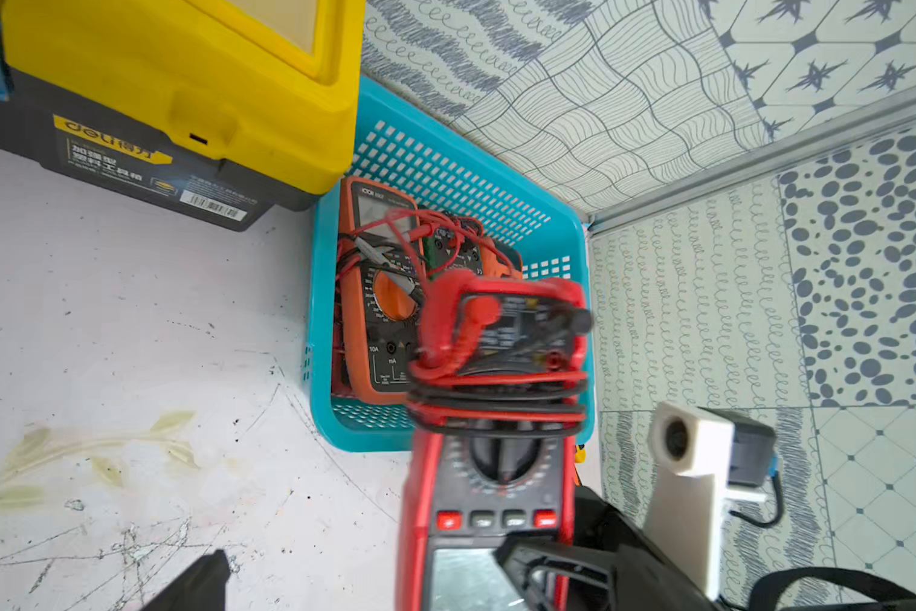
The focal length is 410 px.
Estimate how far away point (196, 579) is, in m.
0.083
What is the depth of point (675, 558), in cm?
21.4
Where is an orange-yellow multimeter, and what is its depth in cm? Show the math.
Pixel: (376, 269)
Edge pixels: (374, 182), (383, 403)
Span in pixels = √((383 − 374)² + (403 − 182)²) = 221 px
Actual span ≈ 17.4 cm
Distance from the camera = focal length × actual span ÷ span in pixels = 410 × 17.4 ÷ 221 = 32.3 cm
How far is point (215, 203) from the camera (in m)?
0.289
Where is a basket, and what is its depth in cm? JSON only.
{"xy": [408, 153], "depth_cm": 37.3}
